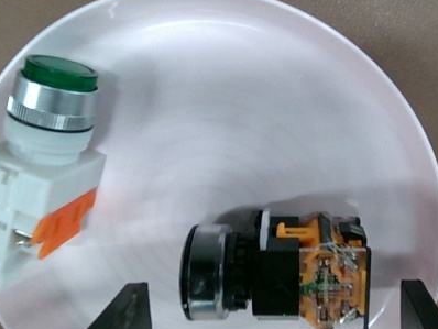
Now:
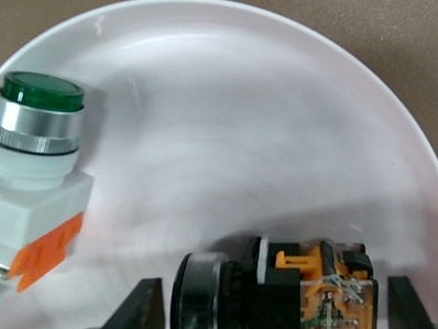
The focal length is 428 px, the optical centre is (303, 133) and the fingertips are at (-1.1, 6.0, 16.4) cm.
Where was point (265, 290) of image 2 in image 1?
[267, 257]
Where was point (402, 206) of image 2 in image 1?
[394, 183]
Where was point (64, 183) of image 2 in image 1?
[79, 159]
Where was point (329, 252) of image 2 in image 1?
[326, 224]
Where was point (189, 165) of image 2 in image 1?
[196, 144]
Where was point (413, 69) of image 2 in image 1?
[405, 53]
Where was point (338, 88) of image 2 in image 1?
[335, 71]
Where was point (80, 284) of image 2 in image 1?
[94, 256]
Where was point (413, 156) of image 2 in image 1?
[405, 135]
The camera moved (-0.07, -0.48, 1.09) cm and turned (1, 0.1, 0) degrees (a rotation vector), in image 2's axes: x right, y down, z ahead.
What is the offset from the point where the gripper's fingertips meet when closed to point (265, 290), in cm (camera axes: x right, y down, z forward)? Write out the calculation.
In image 1: (267, 257)
Lens distortion: small
With the camera's turn undone = (267, 257) rotated by (-1, -0.1, 0) degrees = (266, 265)
Shift in y = 265 - 290 = -25 px
Pixels from centre = 265 - 133 = 132 px
Depth = (focal length * move down - pixels from centre * move ahead) / shift = (428 * (-0.48) - 132 * 1.09) / (-25) = (-205.44 - 143.88) / (-25) = -349.32 / (-25) = 14.0 cm
Right of the camera = (x - centre x) * depth / focal length = (265 - 303) * 14.0 / 428 = -1.2 cm
Down from the camera = (y - centre y) * depth / focal length = (290 - 133) * 14.0 / 428 = 5.1 cm
From the fingertips = (right, down, depth) - fingertips = (-1.2, 5.1, 14.0) - (-1.1, 6.0, 16.4) = (-0.1, -0.9, -2.4) cm
Between the fingers? maybe
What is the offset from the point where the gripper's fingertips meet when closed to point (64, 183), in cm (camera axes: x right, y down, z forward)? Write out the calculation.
In image 1: (79, 159)
Lens distortion: small
With the camera's turn undone = (79, 159) rotated by (-1, -0.1, 0) degrees = (78, 167)
Shift in y = 167 - 183 = -16 px
Pixels from centre = 167 - 133 = 34 px
Depth = (focal length * move down - pixels from centre * move ahead) / shift = (428 * (-0.48) - 34 * 1.09) / (-16) = (-205.44 - 37.06) / (-16) = -242.5 / (-16) = 15.2 cm
Right of the camera = (x - centre x) * depth / focal length = (64 - 303) * 15.2 / 428 = -8.5 cm
Down from the camera = (y - centre y) * depth / focal length = (183 - 133) * 15.2 / 428 = 1.8 cm
From the fingertips = (right, down, depth) - fingertips = (-8.5, 1.8, 15.2) - (-1.1, 6.0, 16.4) = (-7.4, -4.2, -1.2) cm
Between the fingers? no
